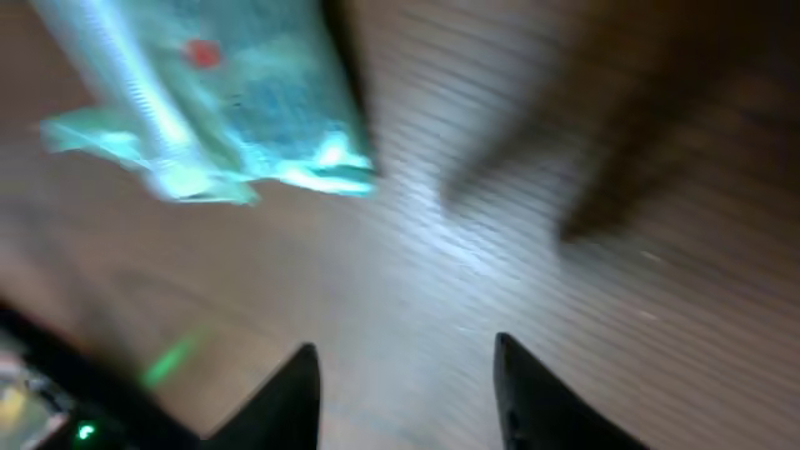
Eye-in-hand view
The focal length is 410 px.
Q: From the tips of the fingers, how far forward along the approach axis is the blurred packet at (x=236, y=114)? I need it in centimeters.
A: 1.9 centimeters
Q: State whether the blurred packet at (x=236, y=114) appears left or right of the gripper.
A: Left
